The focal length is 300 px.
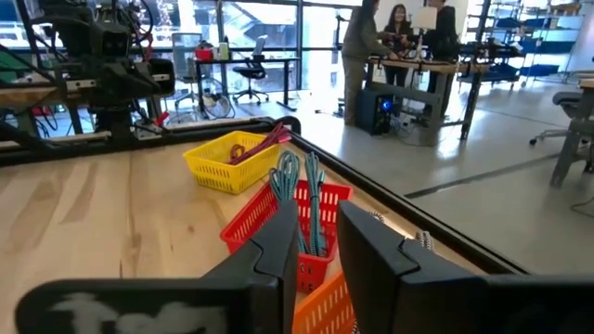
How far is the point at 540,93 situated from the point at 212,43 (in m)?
5.473

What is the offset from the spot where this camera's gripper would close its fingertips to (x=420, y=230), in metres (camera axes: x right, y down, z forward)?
(0.155, 0.067, 0.287)

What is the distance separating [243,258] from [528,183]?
9.902 feet

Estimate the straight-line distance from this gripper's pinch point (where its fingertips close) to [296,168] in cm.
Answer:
26.9

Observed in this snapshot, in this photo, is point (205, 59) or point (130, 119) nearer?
point (130, 119)

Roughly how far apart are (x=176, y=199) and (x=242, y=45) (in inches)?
162.36

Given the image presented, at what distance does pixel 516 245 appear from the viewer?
66.01 inches

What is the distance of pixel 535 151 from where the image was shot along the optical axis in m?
3.093

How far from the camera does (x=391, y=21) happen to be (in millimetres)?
3309

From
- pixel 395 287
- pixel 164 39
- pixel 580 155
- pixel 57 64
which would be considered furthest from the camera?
pixel 164 39

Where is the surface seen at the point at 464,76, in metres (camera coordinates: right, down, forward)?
(1.857, -0.977, 3.287)

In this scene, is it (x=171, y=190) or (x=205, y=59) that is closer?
(x=171, y=190)

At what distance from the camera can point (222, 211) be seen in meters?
0.435

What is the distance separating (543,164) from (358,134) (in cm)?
176.9

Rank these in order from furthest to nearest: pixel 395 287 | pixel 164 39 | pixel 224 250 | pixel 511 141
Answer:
pixel 164 39 → pixel 511 141 → pixel 224 250 → pixel 395 287

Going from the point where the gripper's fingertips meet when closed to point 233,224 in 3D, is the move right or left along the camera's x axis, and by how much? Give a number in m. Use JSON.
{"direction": "left", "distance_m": 0.073}

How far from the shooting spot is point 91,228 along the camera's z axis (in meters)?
0.392

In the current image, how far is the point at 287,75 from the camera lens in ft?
14.497

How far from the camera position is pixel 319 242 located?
1.005 feet

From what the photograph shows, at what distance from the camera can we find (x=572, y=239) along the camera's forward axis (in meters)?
1.732

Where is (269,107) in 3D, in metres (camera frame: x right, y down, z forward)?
(-0.358, -0.822, 4.251)

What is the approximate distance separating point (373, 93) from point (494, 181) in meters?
1.518

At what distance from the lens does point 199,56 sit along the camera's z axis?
365.9 cm

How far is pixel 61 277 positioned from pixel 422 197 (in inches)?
87.28

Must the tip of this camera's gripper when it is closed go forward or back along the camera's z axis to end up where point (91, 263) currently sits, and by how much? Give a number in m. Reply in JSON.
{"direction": "forward", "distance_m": 0.222}

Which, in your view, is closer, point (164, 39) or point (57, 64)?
point (57, 64)

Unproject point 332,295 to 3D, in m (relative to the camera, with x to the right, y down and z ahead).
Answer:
(0.029, 0.100, 0.231)
